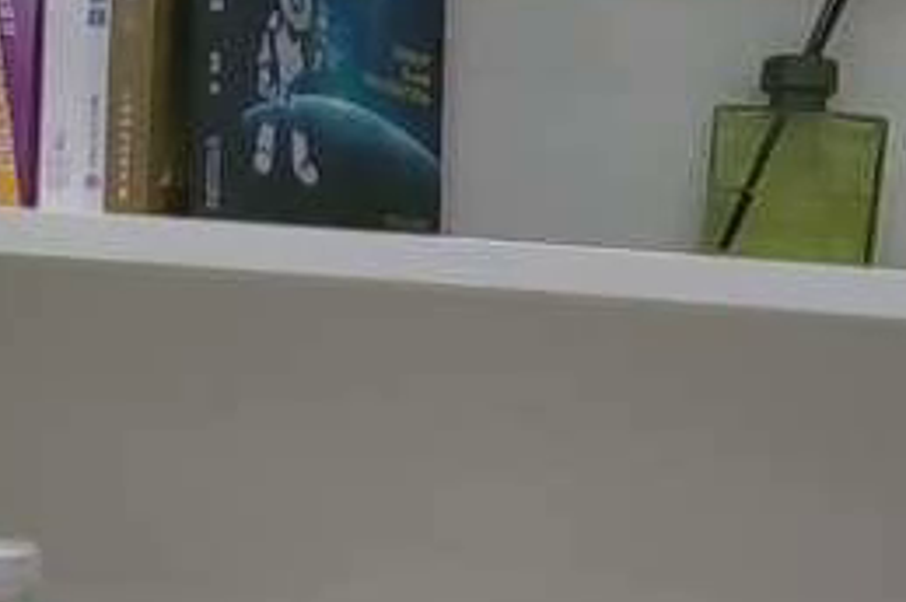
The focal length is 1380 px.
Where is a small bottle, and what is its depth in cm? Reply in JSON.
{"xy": [809, 204], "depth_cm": 70.5}
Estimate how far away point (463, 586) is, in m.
0.777
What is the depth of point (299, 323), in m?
0.764
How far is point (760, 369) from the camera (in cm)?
75.4
